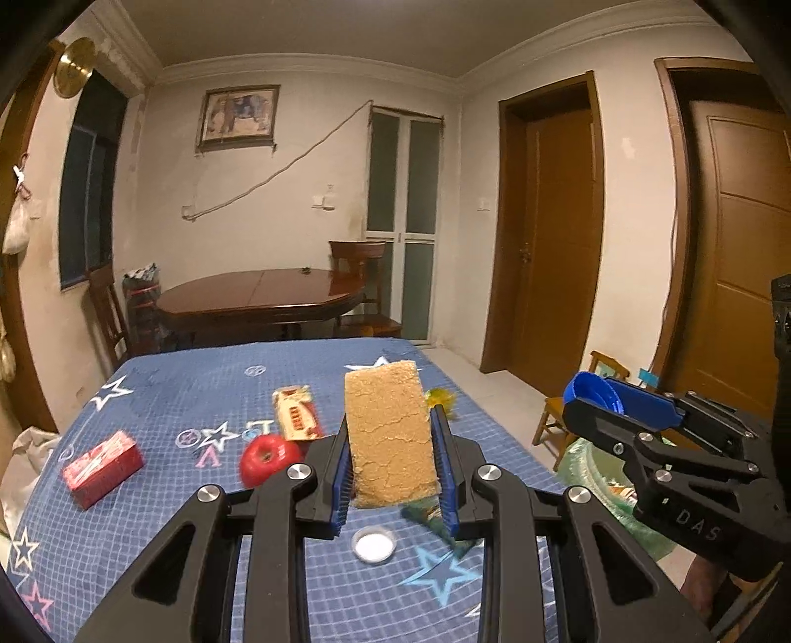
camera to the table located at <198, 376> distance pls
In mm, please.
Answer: Around 514 mm.
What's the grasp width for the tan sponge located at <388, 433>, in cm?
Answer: Around 2.6 cm.
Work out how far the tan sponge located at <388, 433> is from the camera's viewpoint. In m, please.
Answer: Around 0.090 m.
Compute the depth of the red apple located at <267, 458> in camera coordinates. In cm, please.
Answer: Around 27.2 cm.
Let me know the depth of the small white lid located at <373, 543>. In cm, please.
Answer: Around 24.4 cm.
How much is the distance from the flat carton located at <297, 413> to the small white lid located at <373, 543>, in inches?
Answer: Around 8.7 in.
